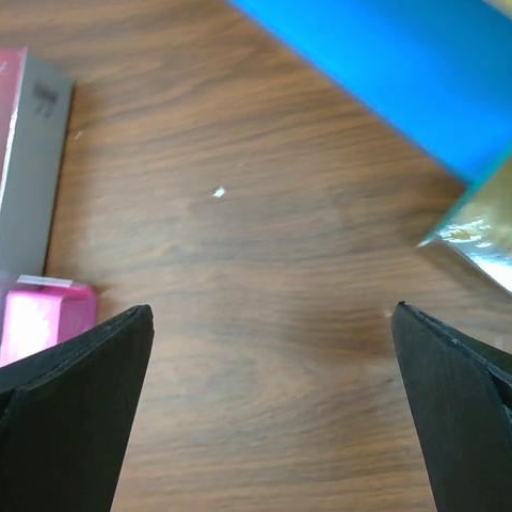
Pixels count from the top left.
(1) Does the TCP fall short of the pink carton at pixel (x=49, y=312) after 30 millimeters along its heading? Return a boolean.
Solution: True
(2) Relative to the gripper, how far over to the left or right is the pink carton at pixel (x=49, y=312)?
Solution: Left 127 millimeters
